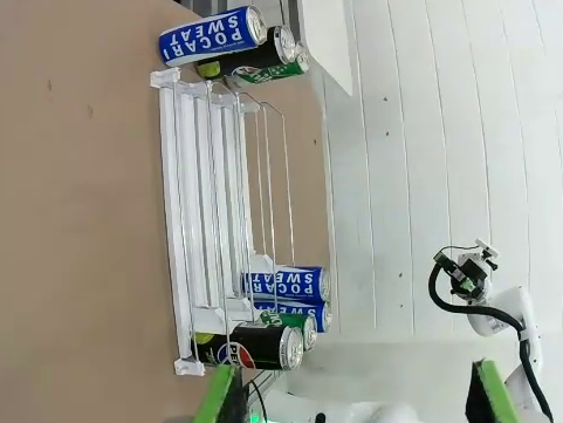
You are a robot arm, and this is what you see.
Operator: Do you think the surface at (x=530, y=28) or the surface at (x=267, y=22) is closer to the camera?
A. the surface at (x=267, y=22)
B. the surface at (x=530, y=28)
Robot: B.
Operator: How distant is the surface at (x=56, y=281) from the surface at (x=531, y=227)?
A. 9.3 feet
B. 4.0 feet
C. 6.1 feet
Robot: C.
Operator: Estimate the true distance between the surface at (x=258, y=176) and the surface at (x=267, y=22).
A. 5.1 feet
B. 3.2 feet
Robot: A.
